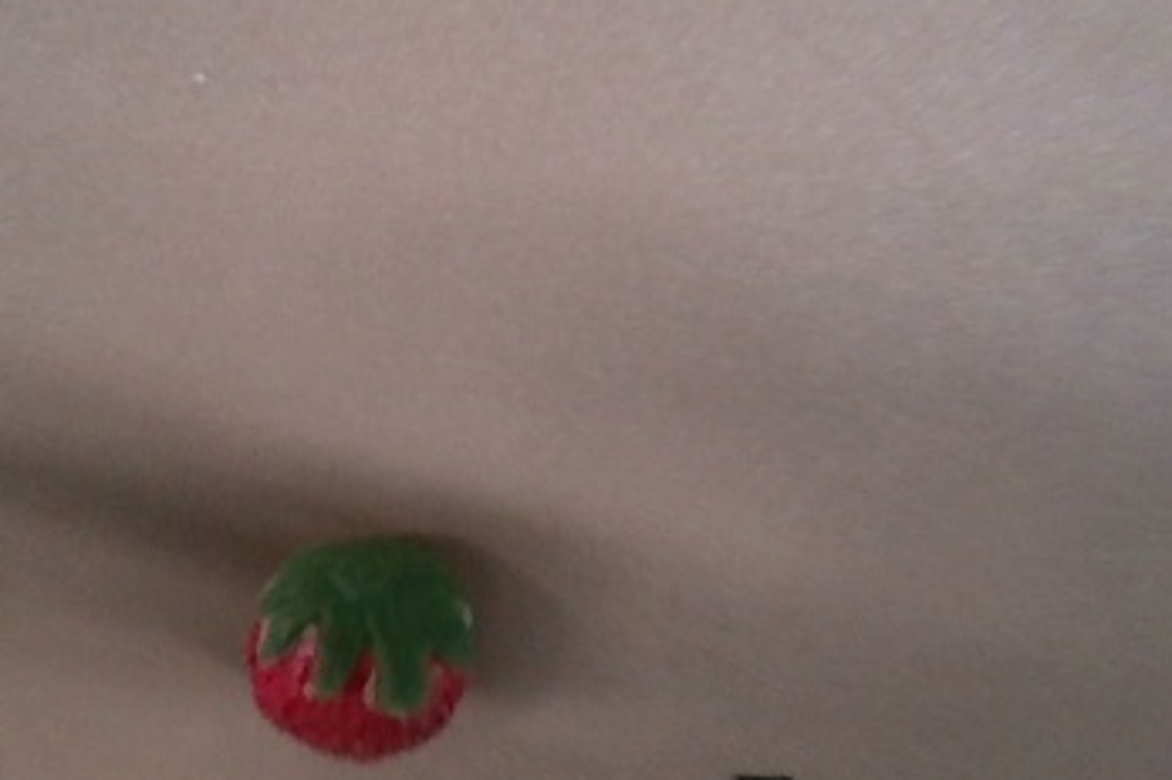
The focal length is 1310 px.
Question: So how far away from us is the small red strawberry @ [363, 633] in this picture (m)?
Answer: 0.180 m.

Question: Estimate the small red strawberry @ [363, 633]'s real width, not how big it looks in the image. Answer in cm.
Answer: 3.1 cm.

